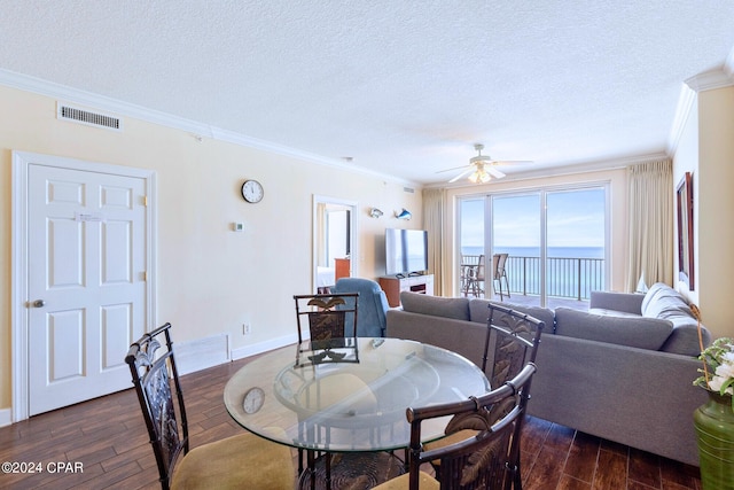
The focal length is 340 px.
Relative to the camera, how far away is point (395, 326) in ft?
10.5

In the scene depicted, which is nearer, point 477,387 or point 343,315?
point 477,387

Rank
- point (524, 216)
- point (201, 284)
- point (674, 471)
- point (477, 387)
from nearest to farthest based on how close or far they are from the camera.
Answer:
1. point (477, 387)
2. point (674, 471)
3. point (201, 284)
4. point (524, 216)

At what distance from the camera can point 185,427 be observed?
157cm

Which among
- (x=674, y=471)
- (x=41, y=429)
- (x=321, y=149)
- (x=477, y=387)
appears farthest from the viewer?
(x=321, y=149)

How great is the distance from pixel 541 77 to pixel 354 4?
1.55 m

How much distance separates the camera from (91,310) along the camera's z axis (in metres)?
2.84

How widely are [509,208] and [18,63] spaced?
6318mm

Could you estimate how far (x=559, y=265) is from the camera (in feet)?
21.1

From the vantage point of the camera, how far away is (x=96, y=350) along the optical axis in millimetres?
2873

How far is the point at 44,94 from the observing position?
8.55ft

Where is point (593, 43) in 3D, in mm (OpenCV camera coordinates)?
(1388, -1237, 2061)

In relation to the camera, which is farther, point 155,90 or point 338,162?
point 338,162

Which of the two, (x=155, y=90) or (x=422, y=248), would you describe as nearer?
(x=155, y=90)

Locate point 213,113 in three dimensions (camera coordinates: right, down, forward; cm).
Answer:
(-146, -125, 320)

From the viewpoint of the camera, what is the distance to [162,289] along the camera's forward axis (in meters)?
3.25

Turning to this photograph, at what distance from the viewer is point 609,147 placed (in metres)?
4.30

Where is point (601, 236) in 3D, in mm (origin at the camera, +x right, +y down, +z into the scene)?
(3628, -124, 5199)

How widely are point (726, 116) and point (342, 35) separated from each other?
8.93 feet

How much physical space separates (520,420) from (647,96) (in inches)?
124

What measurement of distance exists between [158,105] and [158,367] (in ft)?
8.35

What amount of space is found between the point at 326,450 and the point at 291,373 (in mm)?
766

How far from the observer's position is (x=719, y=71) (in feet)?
7.71
